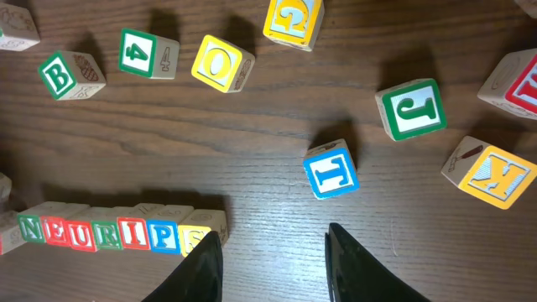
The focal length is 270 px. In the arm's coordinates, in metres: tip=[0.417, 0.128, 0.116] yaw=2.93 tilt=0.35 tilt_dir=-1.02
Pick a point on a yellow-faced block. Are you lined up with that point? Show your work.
Yellow-faced block: at (224, 62)
Spot straight below the gripper: (305, 167)
Gap right in the picture ~ -0.052 m
Gap up in the picture ~ 0.077 m
Picture right, in the arm's axes = (cos(yaw), sin(yaw)) = (cos(2.93), sin(2.93)) = (-0.978, 0.210)
Picture up, in the arm's axes = (-sin(yaw), cos(yaw)) = (-0.210, -0.978)
Move = gap right * picture right + gap up * picture up = -0.052 * (-0.978, 0.210) + 0.077 * (-0.210, -0.978) = (0.035, -0.086) m
Goal = tip + move = (0.417, 0.128) + (0.035, -0.086) = (0.452, 0.042) m
Length of the move = sqrt(0.035**2 + (-0.086)**2) = 0.093 m
Lined up (within 0.02 m)? 0.093 >= 0.02, so no
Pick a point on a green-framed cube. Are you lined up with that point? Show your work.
Green-framed cube: at (411, 108)
Spot straight below the gripper: (305, 167)
Gap right in the picture ~ 0.064 m
Gap up in the picture ~ 0.048 m
Picture right, in the arm's axes = (cos(yaw), sin(yaw)) = (cos(2.93), sin(2.93)) = (-0.978, 0.210)
Picture up, in the arm's axes = (-sin(yaw), cos(yaw)) = (-0.210, -0.978)
Move = gap right * picture right + gap up * picture up = 0.064 * (-0.978, 0.210) + 0.048 * (-0.210, -0.978) = (-0.073, -0.034) m
Goal = tip + move = (0.417, 0.128) + (-0.073, -0.034) = (0.344, 0.094) m
Length of the move = sqrt((-0.073)**2 + (-0.034)**2) = 0.081 m
Lined up (within 0.02 m)? 0.081 >= 0.02, so no
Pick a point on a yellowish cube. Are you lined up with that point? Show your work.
Yellowish cube: at (489, 172)
Spot straight below the gripper: (305, 167)
Gap right in the picture ~ 0.109 m
Gap up in the picture ~ 0.011 m
Picture right, in the arm's axes = (cos(yaw), sin(yaw)) = (cos(2.93), sin(2.93)) = (-0.978, 0.210)
Picture up, in the arm's axes = (-sin(yaw), cos(yaw)) = (-0.210, -0.978)
Move = gap right * picture right + gap up * picture up = 0.109 * (-0.978, 0.210) + 0.011 * (-0.210, -0.978) = (-0.109, 0.012) m
Goal = tip + move = (0.417, 0.128) + (-0.109, 0.012) = (0.308, 0.140) m
Length of the move = sqrt((-0.109)**2 + 0.012**2) = 0.110 m
Lined up (within 0.02 m)? 0.110 >= 0.02, so no
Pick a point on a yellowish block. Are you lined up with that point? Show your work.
Yellowish block: at (205, 221)
Spot straight below the gripper: (305, 167)
Gap right in the picture ~ -0.077 m
Gap up in the picture ~ -0.045 m
Picture right, in the arm's axes = (cos(yaw), sin(yaw)) = (cos(2.93), sin(2.93)) = (-0.978, 0.210)
Picture up, in the arm's axes = (-sin(yaw), cos(yaw)) = (-0.210, -0.978)
Move = gap right * picture right + gap up * picture up = -0.077 * (-0.978, 0.210) + (-0.045) * (-0.210, -0.978) = (0.085, 0.028) m
Goal = tip + move = (0.417, 0.128) + (0.085, 0.028) = (0.502, 0.156) m
Length of the move = sqrt(0.085**2 + 0.028**2) = 0.089 m
Lined up (within 0.02 m)? 0.089 >= 0.02, so no
